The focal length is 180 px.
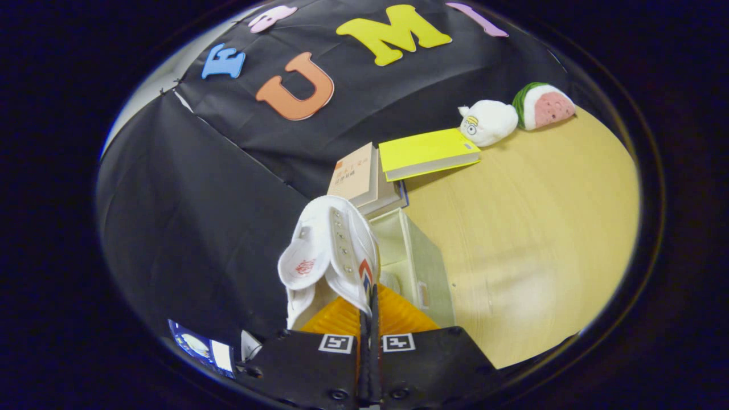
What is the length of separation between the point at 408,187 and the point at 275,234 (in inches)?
25.68

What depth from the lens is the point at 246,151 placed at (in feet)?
2.39

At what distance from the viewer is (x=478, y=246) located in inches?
12.53

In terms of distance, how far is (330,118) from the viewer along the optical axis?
24.98 inches

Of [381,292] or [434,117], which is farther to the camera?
[434,117]

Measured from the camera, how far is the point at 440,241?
1.251 ft

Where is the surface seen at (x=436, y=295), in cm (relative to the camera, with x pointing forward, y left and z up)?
(23.4, -10.0, -14.8)

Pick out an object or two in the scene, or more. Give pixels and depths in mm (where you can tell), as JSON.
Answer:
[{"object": "open cream fabric storage box", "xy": [424, 267], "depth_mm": 240}, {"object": "wooden table", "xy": [541, 239]}, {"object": "white high-top canvas shoe", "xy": [330, 256]}]

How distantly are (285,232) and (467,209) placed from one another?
792mm

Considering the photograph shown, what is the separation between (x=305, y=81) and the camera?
49.4 centimetres

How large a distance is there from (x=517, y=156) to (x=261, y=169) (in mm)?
1041

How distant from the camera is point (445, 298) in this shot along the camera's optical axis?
0.26 meters

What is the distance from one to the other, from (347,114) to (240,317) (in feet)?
3.67

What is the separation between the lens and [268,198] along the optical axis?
0.79 metres

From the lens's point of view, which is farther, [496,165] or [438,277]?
[496,165]

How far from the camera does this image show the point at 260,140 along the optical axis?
702mm

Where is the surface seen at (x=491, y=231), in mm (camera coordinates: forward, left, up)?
(317, -252, -52)

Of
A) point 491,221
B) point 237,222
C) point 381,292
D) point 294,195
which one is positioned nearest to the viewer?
point 381,292
